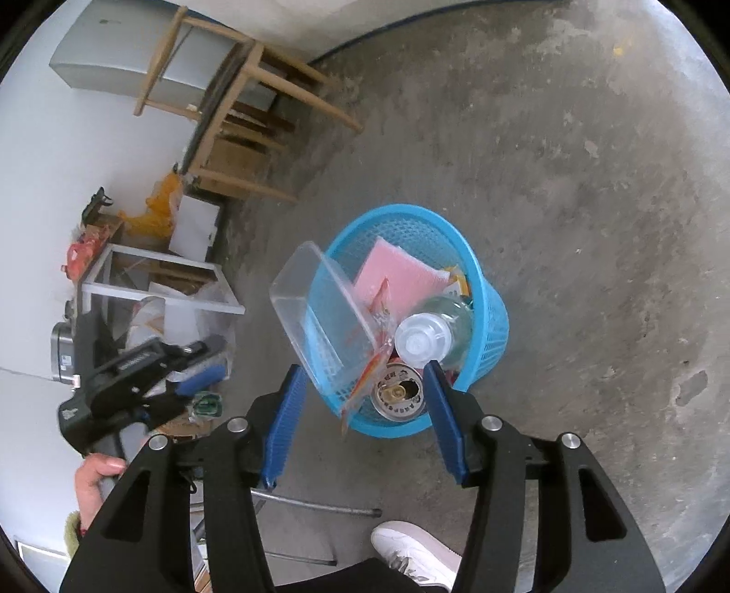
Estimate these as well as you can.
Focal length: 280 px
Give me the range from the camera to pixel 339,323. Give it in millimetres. 332 millimetres
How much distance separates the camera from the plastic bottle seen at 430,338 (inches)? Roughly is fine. 7 inches
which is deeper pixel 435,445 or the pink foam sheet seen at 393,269 pixel 435,445
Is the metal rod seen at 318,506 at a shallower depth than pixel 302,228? yes
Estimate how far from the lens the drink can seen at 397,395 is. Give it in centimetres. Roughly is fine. 24 centimetres
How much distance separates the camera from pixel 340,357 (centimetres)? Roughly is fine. 33 centimetres
